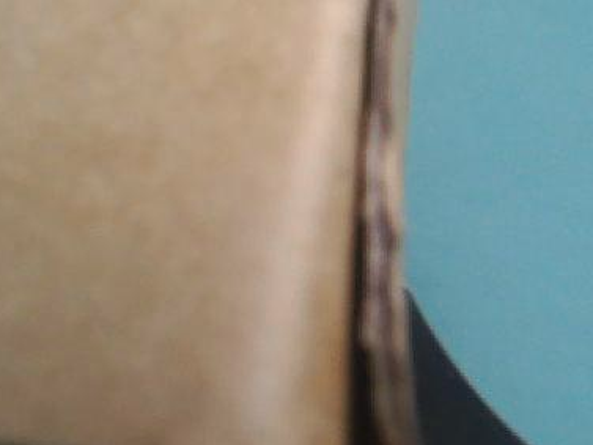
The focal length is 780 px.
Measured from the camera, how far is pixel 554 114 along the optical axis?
0.355 m

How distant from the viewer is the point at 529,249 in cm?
35.1

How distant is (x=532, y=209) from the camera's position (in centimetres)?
35.2

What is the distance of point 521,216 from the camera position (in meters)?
0.353

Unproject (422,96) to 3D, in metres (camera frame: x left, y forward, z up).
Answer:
(-0.059, 0.359, 0.059)

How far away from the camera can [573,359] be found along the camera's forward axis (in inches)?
13.65

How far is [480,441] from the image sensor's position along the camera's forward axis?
80 millimetres

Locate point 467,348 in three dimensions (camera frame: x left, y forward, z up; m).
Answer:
(-0.076, 0.349, -0.055)

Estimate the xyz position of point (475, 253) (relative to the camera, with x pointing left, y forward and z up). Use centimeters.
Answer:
(-8.1, 35.2, -1.4)

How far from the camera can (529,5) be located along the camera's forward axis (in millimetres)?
359

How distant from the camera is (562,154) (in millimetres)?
353

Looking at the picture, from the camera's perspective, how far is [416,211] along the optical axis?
1.165ft

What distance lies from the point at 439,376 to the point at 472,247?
0.265 metres

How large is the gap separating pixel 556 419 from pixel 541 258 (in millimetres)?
69
